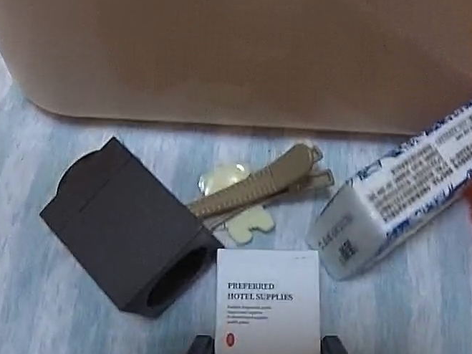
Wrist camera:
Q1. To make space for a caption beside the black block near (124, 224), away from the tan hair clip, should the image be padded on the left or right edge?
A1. Left.

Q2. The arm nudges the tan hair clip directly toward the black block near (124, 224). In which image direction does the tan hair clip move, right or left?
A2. Left.

